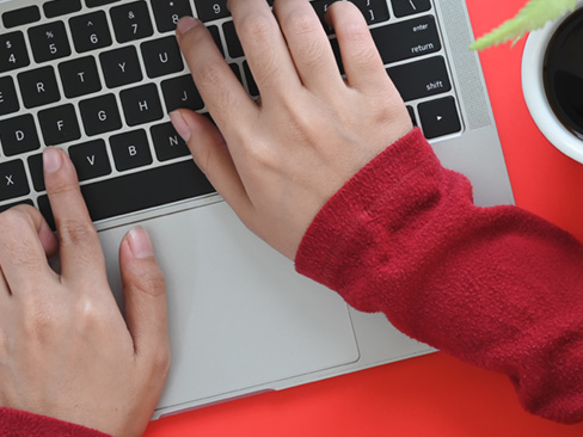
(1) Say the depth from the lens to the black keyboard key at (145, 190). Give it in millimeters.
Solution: 465 millimeters from the camera.
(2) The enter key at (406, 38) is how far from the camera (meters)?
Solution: Somewhere near 0.457 meters.
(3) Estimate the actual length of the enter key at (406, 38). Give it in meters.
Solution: I'd guess 0.029 meters.
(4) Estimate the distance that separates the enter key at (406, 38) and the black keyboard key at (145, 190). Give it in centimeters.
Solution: 14.1 centimeters
